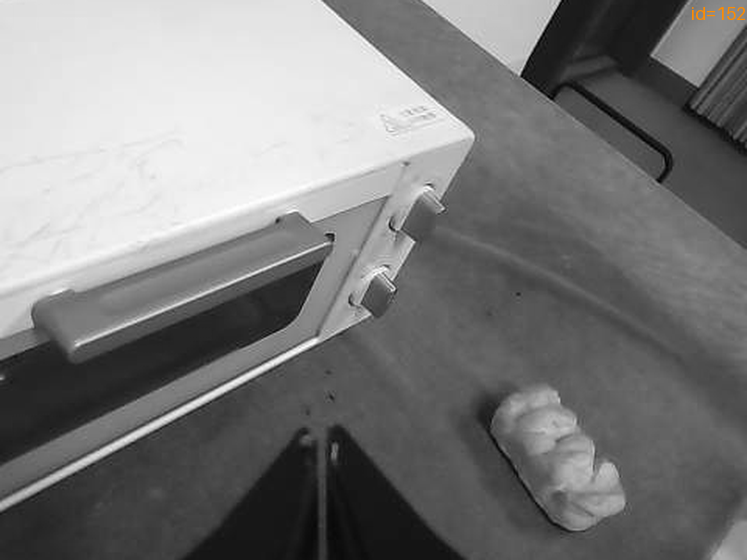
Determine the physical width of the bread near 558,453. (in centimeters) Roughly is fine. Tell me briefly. In reality, the bread near 558,453 is 6 cm wide.
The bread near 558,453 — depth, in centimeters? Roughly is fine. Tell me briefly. The bread near 558,453 has a depth from the camera of 50 cm.
